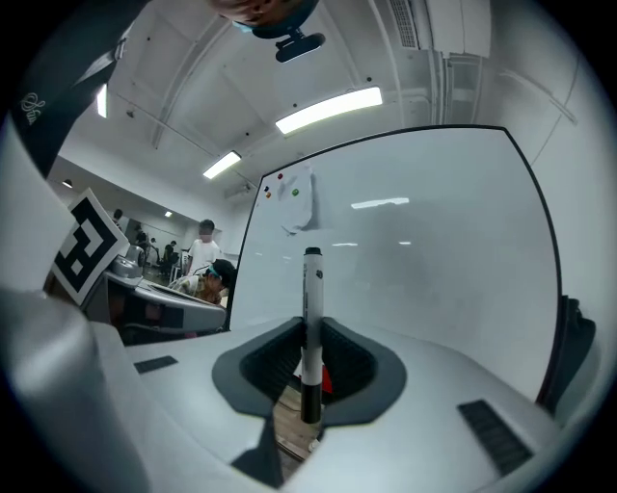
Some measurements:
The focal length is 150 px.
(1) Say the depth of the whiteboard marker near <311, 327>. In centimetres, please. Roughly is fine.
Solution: 10 centimetres.
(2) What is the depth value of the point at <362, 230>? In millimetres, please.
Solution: 403 millimetres.
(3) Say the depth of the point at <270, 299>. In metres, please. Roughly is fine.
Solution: 0.52 metres.
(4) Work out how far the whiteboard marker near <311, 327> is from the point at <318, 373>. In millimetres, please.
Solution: 42 millimetres.
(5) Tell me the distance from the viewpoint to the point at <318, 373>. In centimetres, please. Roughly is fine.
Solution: 10 centimetres.
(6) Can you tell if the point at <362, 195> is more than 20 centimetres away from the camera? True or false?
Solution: True.
